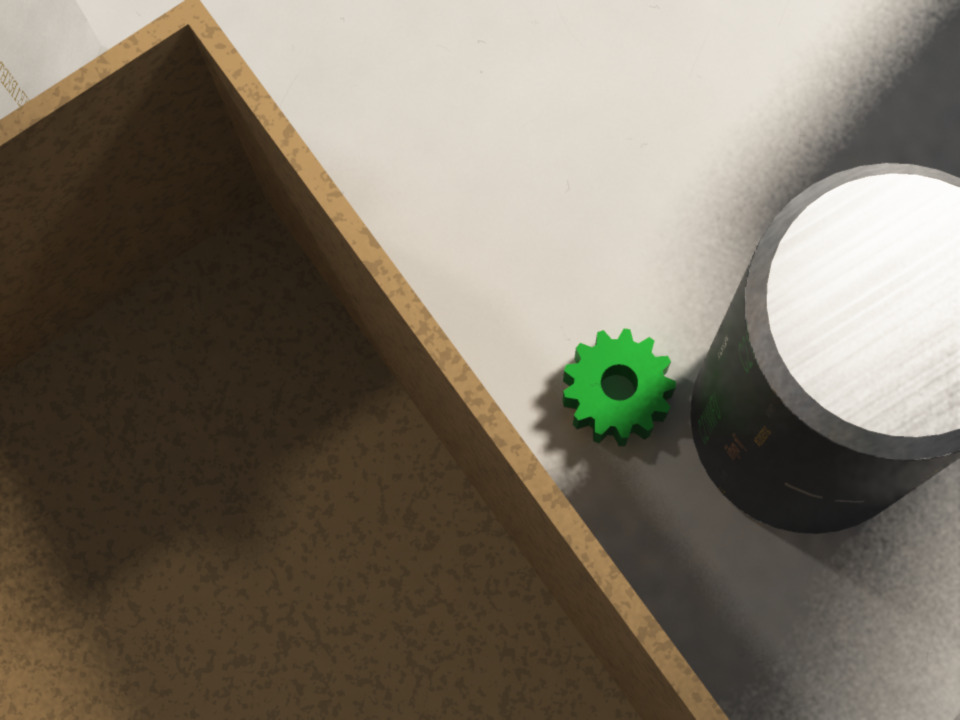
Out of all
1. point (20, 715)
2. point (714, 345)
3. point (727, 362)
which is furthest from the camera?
point (20, 715)

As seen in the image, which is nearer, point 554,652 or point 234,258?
point 554,652

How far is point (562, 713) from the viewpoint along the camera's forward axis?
17.39 inches

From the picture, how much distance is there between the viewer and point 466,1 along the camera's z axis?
0.50m

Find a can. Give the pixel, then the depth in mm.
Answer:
[839,353], 342 mm

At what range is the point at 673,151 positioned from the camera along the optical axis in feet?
1.59

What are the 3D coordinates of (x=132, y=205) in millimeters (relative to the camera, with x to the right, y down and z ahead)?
(-91, -41, 427)

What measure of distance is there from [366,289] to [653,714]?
0.13 metres

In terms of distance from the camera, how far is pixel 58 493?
0.46 metres

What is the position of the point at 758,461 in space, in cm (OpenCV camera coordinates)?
(6.8, 2.5, 39.6)

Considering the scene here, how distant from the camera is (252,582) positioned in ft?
1.48

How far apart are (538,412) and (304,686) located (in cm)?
10.1

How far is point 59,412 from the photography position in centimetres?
46.5

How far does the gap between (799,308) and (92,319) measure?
0.22 m

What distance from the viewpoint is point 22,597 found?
453mm

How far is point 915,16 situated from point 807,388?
0.20m

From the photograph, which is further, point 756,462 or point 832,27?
point 832,27

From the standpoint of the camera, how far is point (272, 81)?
1.613ft
